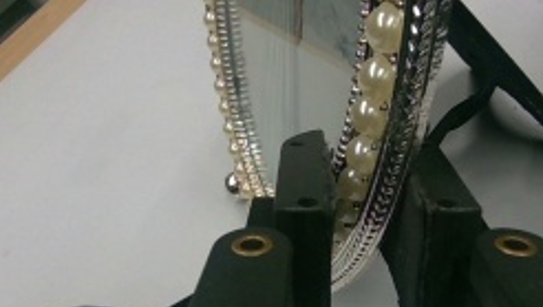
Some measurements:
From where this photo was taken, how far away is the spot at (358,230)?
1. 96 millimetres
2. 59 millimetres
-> 1
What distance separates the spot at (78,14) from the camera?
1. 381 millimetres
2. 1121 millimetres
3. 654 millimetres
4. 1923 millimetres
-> 1
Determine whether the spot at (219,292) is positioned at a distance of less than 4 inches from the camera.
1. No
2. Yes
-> 2
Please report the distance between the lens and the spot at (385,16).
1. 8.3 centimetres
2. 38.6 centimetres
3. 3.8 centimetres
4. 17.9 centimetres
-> 1
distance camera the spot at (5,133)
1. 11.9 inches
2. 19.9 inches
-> 1
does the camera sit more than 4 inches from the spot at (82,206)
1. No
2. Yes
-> 2
